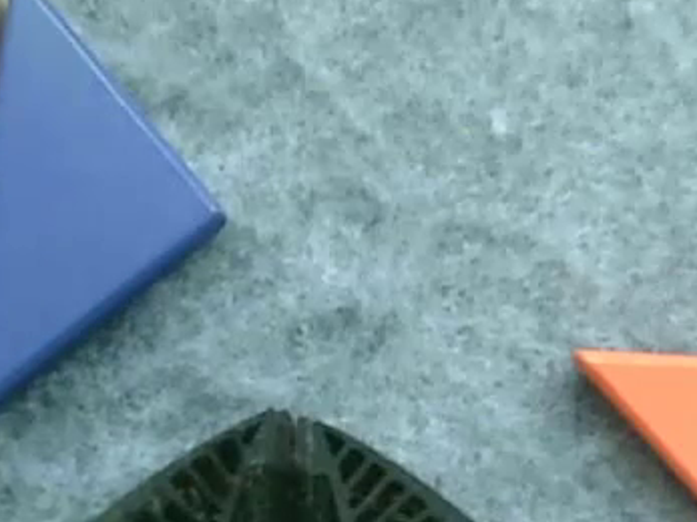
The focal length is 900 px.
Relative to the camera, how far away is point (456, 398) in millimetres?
133

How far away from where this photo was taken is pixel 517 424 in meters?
0.132

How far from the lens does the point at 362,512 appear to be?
10.4 cm

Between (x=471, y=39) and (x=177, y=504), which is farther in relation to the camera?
(x=471, y=39)

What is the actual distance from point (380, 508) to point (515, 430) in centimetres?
3.3

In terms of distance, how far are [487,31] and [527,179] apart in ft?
0.079

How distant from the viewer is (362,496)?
10.8 cm

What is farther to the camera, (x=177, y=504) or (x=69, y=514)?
(x=69, y=514)

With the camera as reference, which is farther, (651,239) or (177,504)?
(651,239)

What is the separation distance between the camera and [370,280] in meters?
0.135

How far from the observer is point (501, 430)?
0.132m

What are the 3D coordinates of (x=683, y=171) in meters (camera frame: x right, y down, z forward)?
(0.051, -0.014, 0.138)

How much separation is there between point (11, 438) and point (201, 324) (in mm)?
32

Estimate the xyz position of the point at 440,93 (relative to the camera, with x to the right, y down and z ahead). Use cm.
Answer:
(1.4, -2.6, 13.9)

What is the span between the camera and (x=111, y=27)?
5.50 inches

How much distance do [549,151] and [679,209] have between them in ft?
0.071

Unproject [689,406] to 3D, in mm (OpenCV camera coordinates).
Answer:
(47, 20, 124)

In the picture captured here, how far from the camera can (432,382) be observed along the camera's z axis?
133mm

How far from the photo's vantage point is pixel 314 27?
14.0 centimetres
